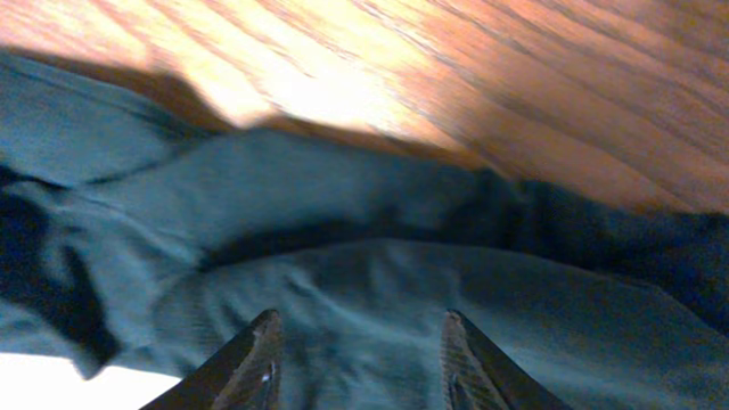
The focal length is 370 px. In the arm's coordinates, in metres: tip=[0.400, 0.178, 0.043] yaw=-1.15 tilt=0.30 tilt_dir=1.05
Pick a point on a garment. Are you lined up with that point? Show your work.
Garment: at (180, 228)
Where the gripper would land: (378, 286)
Gap right in the image ≈ -0.079 m
Gap up in the image ≈ 0.015 m
Image right, in the arm's axes = (cos(yaw), sin(yaw)) = (cos(-1.15), sin(-1.15)) = (0.408, -0.913)
Image up, in the arm's axes = (-sin(yaw), cos(yaw)) = (0.913, 0.408)
Move = gap right × image right + gap up × image up = -0.079 × (0.408, -0.913) + 0.015 × (0.913, 0.408) = (-0.019, 0.078) m
Target = tip + move = (0.400, 0.178) + (-0.019, 0.078) = (0.381, 0.256) m
Length of the move = √((-0.019)² + 0.078²) = 0.080 m
Lined up (within 0.02 m)? 0.080 ≥ 0.02, so no
